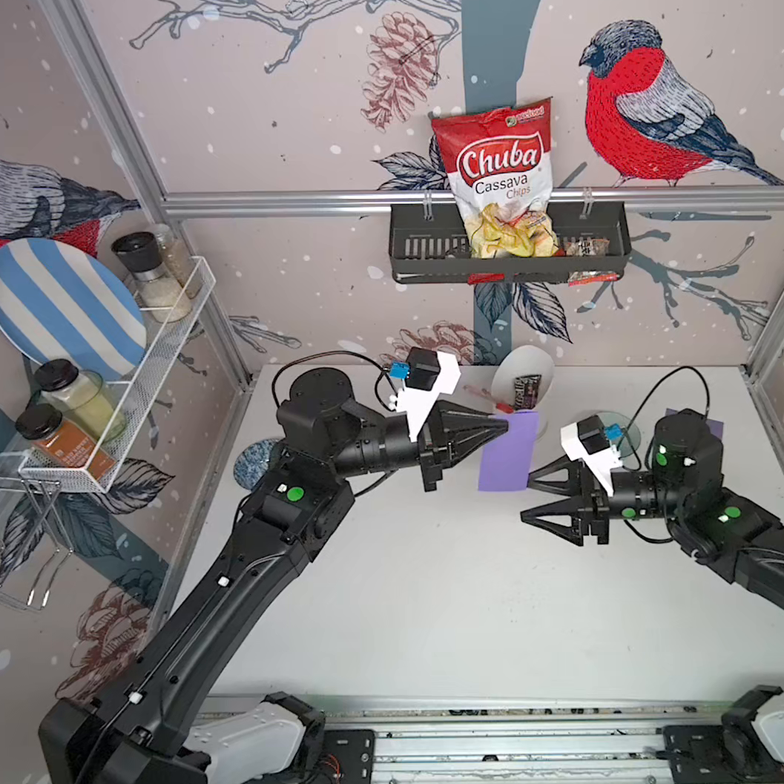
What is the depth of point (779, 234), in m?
1.060
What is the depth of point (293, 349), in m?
1.241
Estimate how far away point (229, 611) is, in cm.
44.3
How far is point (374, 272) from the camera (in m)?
1.099
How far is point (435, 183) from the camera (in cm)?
96.9
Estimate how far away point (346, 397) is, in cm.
49.3
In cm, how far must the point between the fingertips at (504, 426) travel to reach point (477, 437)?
3.3
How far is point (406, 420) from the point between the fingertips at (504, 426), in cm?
10.9
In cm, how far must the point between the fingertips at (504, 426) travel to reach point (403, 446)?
11.6
